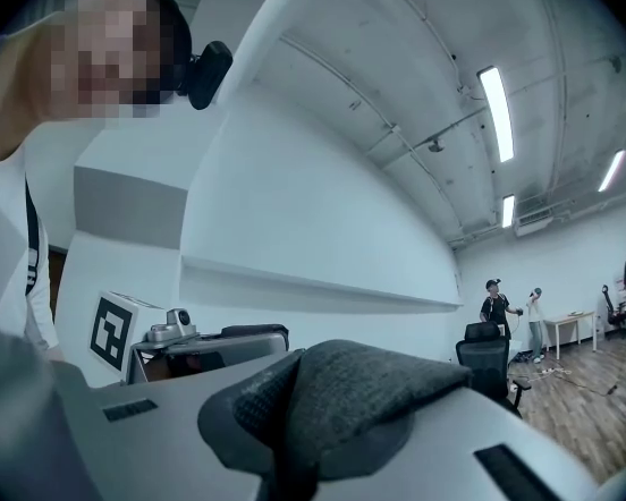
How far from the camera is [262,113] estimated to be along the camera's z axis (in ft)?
3.579

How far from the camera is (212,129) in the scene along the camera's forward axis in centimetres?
57.9

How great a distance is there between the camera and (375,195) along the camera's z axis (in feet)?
5.691

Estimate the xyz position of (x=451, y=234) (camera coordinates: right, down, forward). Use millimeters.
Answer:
(3565, -484, 3758)

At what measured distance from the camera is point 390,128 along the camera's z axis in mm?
1570

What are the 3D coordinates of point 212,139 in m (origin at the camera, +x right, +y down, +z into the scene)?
(-0.390, -0.446, 0.564)

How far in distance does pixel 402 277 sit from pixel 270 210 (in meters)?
1.341

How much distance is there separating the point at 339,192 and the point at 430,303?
2275mm

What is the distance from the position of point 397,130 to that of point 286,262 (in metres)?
1.838

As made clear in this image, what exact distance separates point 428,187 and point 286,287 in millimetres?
2890

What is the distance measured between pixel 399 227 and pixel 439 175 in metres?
1.589

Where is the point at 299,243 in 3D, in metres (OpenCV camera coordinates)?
(-0.068, -0.039, 0.889)

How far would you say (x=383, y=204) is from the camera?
1.797 m

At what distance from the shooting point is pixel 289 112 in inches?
51.87

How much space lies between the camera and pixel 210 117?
590 mm

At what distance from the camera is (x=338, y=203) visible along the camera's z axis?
1238 mm

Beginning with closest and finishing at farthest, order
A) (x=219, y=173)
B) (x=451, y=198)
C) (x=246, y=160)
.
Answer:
(x=219, y=173) → (x=246, y=160) → (x=451, y=198)

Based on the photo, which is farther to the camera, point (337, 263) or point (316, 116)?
point (316, 116)

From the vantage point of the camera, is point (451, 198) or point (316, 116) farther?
point (451, 198)

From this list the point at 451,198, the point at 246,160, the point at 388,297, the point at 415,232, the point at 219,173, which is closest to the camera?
the point at 219,173

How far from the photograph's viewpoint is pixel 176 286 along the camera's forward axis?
50.9 cm

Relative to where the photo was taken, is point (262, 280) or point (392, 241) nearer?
point (262, 280)

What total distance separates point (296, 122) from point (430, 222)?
128.14 inches
